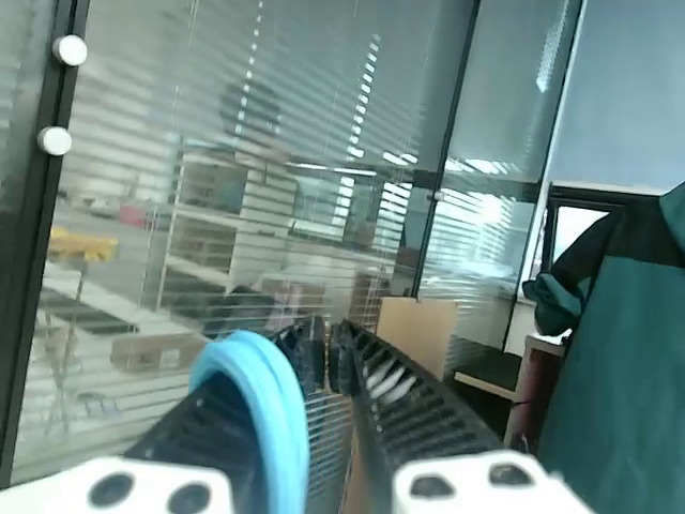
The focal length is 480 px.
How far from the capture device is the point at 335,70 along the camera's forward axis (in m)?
1.057

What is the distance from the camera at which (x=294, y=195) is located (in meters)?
1.027

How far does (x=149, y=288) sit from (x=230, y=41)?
1.449ft

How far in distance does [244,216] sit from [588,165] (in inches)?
74.73

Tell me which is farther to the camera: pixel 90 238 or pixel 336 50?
pixel 336 50

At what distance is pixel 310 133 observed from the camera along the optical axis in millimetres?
1029

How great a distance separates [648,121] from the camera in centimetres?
213.9

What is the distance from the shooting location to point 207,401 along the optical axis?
96mm

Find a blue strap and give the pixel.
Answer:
(262,397)

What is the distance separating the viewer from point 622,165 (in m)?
2.183

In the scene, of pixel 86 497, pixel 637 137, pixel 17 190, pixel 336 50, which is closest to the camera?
pixel 86 497

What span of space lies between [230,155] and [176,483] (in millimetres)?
856

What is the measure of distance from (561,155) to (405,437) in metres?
2.506

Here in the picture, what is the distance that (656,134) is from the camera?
6.950ft

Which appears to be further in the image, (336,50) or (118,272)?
(336,50)

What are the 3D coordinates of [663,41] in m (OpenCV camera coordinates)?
(1.369, -0.958, 2.132)

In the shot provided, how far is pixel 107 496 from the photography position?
7.3 cm

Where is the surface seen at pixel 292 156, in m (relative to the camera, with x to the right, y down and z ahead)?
(-0.127, -0.209, 1.001)
